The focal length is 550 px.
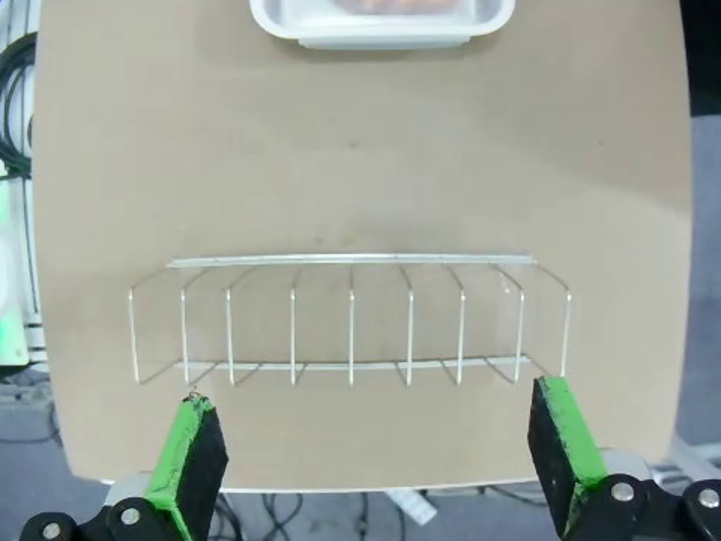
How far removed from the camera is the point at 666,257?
42.7 cm

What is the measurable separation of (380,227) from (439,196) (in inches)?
2.12

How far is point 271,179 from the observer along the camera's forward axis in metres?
0.440

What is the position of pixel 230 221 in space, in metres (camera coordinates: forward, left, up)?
(0.443, 0.108, 0.041)

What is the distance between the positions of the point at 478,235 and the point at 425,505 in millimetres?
1311

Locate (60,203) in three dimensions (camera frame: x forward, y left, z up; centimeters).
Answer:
(44.9, 27.7, 6.2)

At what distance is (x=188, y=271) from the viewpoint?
17.63 inches

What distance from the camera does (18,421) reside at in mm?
1546

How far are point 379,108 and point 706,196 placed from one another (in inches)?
49.26

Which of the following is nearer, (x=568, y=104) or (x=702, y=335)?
(x=568, y=104)

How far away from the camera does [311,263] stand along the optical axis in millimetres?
442

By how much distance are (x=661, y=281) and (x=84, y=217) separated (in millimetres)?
517

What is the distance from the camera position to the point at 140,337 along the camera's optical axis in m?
0.453

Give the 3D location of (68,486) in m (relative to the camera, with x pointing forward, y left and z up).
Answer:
(1.541, 0.985, -0.708)

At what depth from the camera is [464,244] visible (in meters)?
0.435

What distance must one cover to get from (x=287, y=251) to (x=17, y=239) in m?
0.396

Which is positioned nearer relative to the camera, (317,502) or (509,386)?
(509,386)

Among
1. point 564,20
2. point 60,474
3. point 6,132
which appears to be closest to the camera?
point 564,20

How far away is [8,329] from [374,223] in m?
0.513

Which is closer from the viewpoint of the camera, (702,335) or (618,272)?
(618,272)

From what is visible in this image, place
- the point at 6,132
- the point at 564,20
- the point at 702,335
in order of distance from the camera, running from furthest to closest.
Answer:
the point at 702,335
the point at 6,132
the point at 564,20

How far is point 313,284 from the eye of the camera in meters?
0.443

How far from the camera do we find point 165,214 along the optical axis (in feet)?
1.461
